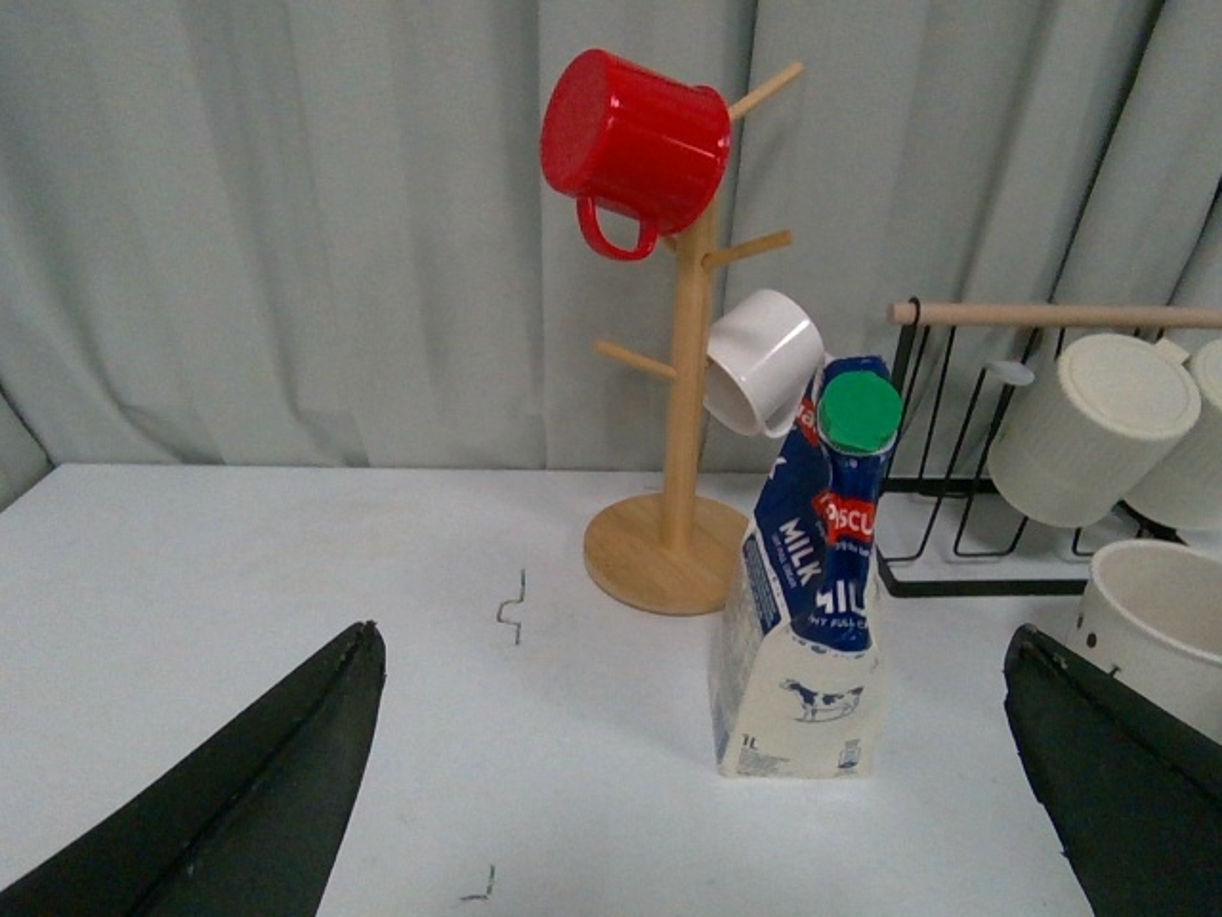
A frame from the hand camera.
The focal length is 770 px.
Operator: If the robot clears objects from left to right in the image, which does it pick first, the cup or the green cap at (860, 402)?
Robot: the cup
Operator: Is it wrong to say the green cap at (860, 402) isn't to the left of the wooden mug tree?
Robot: no
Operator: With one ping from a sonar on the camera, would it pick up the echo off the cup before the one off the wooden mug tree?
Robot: yes
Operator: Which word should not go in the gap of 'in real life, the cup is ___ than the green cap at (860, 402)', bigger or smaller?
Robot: smaller
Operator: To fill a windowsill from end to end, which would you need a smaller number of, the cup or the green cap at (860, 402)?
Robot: the cup
